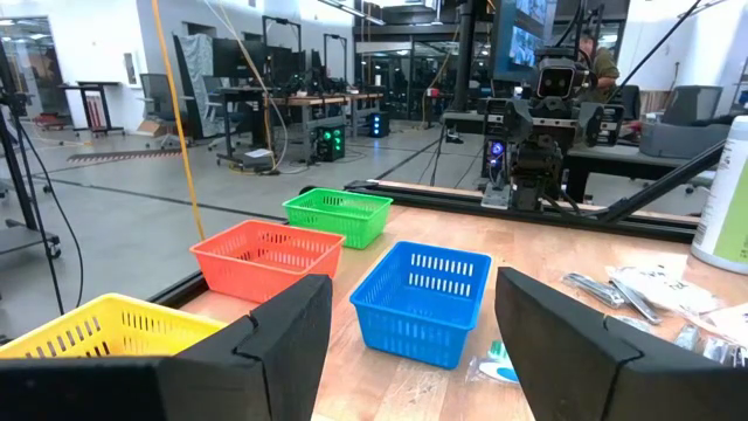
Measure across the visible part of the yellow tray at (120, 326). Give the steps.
True size ~ 13.9 cm
Edges: (42, 326), (224, 323)
Apparent size = sqrt((224 - 42)**2 + (326 - 323)**2) = 182 px
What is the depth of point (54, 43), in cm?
481.0
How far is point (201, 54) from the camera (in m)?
4.854
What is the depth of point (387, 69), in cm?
568.6
